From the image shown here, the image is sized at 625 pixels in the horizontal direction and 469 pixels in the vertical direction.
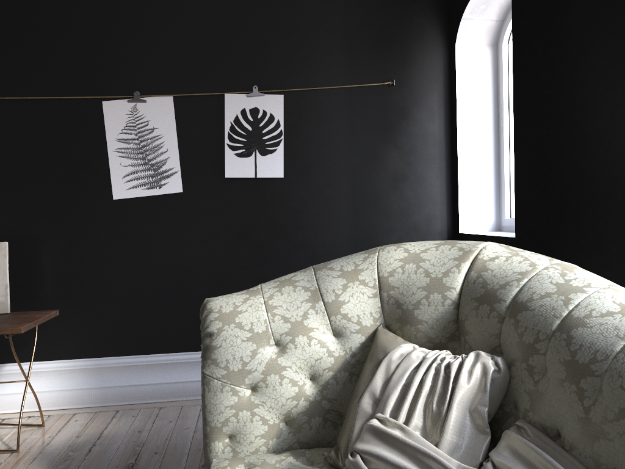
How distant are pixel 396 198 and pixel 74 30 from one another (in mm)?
2449

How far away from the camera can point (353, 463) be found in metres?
1.39

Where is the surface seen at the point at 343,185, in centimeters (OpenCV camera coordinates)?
(22, -42, 383)

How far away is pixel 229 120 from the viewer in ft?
12.1

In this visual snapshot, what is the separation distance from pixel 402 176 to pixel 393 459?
9.13 ft

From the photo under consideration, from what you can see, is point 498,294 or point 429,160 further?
point 429,160

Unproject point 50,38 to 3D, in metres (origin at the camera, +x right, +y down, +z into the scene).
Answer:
(-1.72, -1.36, 3.57)

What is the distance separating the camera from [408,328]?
1896 mm

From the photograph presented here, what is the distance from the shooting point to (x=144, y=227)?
12.1ft

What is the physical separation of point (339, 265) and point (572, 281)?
832 mm

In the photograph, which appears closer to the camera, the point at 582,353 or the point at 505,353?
the point at 582,353

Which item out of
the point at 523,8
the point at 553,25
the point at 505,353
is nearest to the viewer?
the point at 505,353

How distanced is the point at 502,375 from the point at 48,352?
10.4ft

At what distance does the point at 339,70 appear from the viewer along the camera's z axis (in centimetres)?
378

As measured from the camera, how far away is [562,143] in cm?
253

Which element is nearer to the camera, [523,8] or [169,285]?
[523,8]

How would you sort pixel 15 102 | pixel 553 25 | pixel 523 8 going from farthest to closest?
pixel 15 102 > pixel 523 8 > pixel 553 25

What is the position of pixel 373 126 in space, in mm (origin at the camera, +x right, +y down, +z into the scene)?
(430, -843, 3830)

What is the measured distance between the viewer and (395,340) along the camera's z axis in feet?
6.01

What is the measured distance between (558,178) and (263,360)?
1653 millimetres

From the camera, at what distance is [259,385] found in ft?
6.36

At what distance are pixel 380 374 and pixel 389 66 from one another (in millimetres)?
2714

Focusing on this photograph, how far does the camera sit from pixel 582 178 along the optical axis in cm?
239
